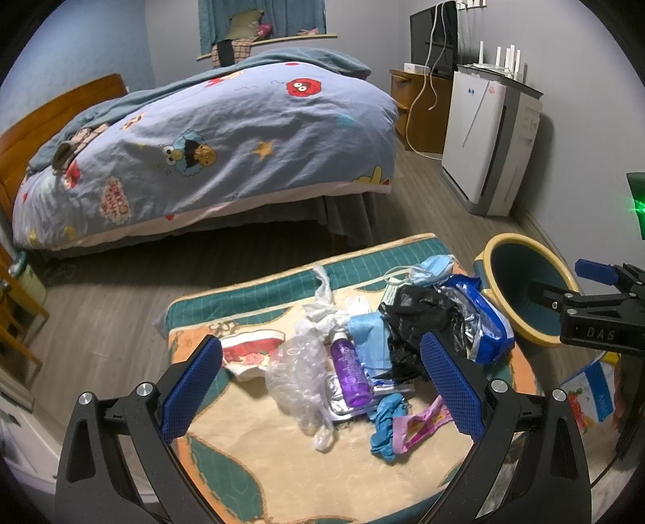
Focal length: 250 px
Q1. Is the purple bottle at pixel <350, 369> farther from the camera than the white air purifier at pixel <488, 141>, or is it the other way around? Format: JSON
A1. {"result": "white air purifier"}

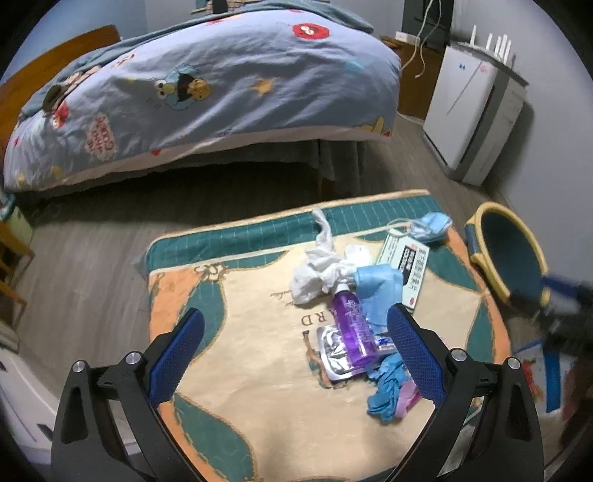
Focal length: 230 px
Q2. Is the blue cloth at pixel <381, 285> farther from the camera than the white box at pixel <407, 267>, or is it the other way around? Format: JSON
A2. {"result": "white box"}

